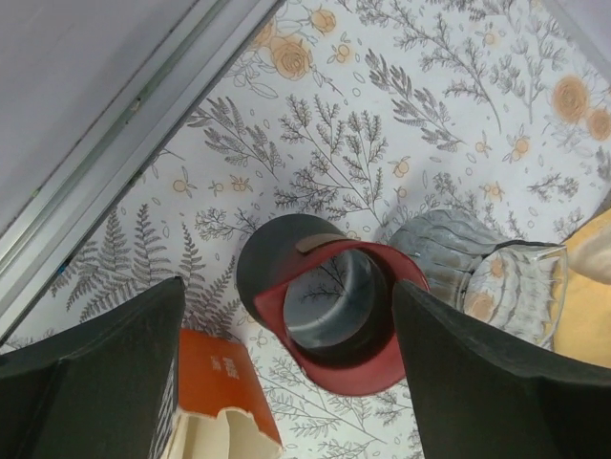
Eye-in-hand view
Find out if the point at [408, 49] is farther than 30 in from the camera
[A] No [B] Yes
[A]
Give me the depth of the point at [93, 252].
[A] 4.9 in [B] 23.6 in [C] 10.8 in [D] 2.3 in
[C]
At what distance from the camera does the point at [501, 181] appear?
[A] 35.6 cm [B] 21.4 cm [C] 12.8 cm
[A]
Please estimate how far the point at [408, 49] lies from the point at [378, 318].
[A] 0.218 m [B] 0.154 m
[A]
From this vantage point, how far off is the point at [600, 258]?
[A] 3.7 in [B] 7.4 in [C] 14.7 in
[C]
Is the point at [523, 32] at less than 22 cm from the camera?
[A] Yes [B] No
[B]
